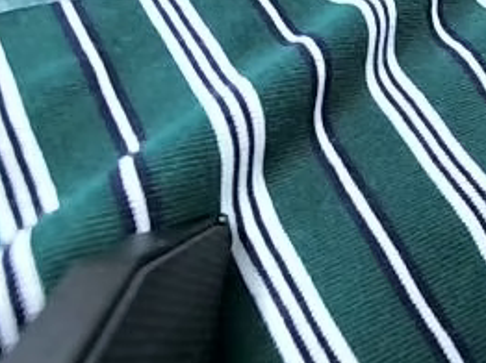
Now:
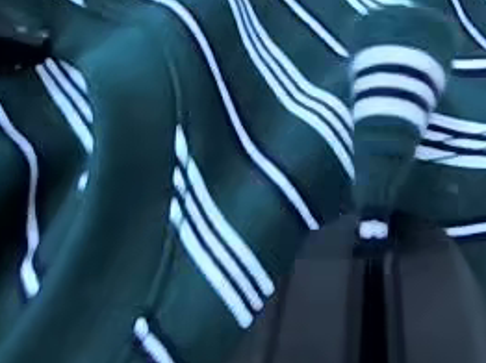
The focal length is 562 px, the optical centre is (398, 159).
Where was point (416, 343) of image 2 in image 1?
on the gripper
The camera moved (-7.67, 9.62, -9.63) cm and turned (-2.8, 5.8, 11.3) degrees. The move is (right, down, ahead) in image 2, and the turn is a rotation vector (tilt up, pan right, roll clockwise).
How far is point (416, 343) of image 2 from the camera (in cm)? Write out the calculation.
Match in image 1: it moves with the camera, so can't triangulate
Depth ≈ 6.8 cm
